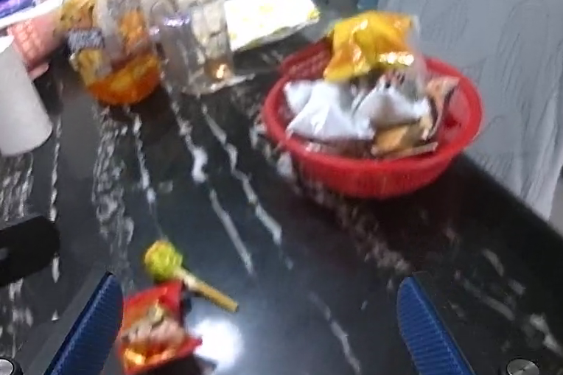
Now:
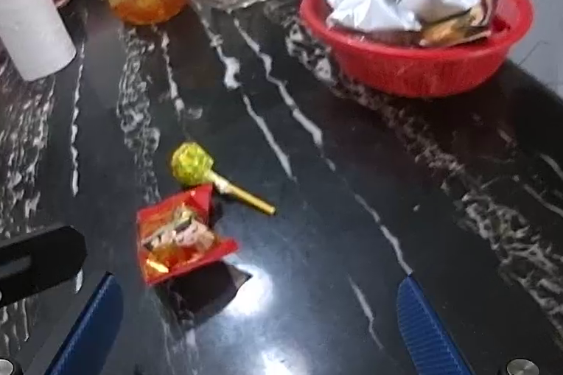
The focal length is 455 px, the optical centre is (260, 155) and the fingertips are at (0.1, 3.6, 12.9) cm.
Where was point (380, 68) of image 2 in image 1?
[335, 175]
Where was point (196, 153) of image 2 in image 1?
[167, 251]
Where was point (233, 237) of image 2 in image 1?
[201, 332]
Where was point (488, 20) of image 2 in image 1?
[437, 128]
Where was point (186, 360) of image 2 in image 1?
out of view
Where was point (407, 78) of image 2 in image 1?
[359, 181]
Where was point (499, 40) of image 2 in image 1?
[449, 140]
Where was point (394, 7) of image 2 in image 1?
[350, 115]
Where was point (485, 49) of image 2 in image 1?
[432, 159]
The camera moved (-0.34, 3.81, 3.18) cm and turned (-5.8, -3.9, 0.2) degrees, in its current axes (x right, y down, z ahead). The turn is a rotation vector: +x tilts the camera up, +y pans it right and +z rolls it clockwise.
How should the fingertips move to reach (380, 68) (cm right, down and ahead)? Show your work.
In image 1: (335, 175)
Lens distortion: small
With the camera's turn undone = (335, 175) rotated by (5.8, 3.9, -0.2) degrees = (367, 129)
Shift in y = 129 − 68 = 61 px
Pixels from centre = 129 − 155 = -26 px
Depth = (focal length × move down − pixels from centre × move ahead) / shift = (455 × 3.81 − (-26) × 3.18) / 61 = (1733.55 − (-82.68)) / 61 = 1816.23 / 61 = 29.8 cm
Right of the camera ≈ 8.1 cm
Down from the camera ≈ -5.9 cm
From the fingertips = (right, down, depth) − fingertips = (8.1, -5.9, 29.8) − (0.1, 3.6, 12.9) = (8.0, -9.5, 16.9) cm
Between the fingers? no
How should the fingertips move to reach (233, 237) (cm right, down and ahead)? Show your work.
In image 1: (201, 332)
Lens distortion: too large to triangulate
Depth ≈ 26.4 cm
Right of the camera = (x − centre x) × depth / focal length = (233 − 260) × 26.4 / 455 = -1.6 cm
Down from the camera = (y − centre y) × depth / focal length = (237 − 155) × 26.4 / 455 = 4.8 cm
From the fingertips = (right, down, depth) − fingertips = (-1.6, 4.8, 26.4) − (0.1, 3.6, 12.9) = (-1.7, 1.2, 13.5) cm
Between the fingers? no
